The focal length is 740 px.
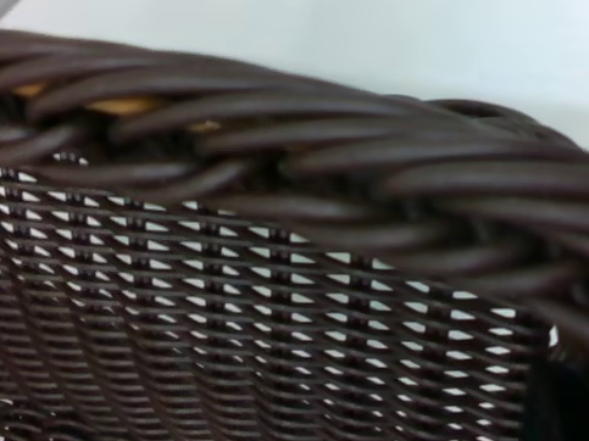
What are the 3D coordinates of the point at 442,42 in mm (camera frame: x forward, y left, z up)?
(326, -65, 79)

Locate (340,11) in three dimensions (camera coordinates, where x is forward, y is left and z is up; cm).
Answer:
(35.0, -2.2, 9.9)

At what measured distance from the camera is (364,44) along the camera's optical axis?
34.5 cm

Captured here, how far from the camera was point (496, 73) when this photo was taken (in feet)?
1.03

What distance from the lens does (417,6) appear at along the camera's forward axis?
331 millimetres

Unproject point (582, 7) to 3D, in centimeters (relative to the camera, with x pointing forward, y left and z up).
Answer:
(29.7, -11.6, 8.6)

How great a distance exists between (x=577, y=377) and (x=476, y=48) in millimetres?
229

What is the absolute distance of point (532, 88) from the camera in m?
0.31

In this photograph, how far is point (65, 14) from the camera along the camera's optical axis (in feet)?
1.42

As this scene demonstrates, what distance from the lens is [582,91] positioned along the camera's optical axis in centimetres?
29.7

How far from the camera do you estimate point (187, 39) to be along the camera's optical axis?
39.5 centimetres

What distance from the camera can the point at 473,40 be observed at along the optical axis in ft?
1.05

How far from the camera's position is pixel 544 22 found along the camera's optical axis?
30.4 cm
